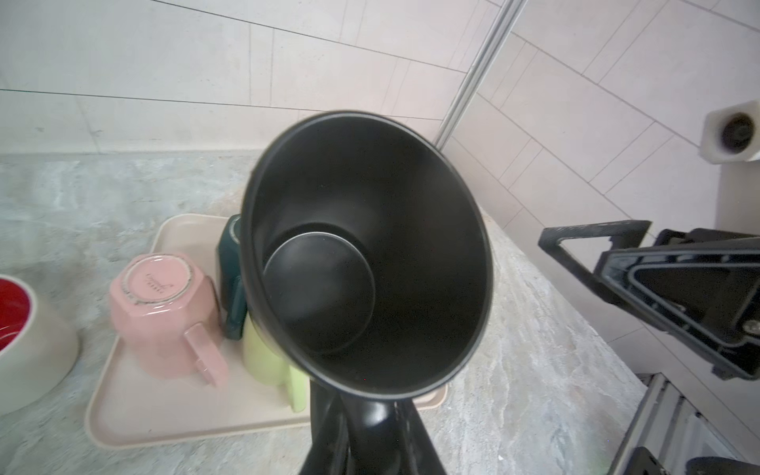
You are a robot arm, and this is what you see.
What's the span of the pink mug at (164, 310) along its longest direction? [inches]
roughly 4.8 inches

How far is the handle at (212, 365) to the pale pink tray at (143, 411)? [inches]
roughly 3.4 inches

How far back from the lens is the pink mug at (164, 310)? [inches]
roughly 8.3 inches

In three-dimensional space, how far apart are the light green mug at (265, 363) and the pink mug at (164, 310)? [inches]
roughly 3.9 inches

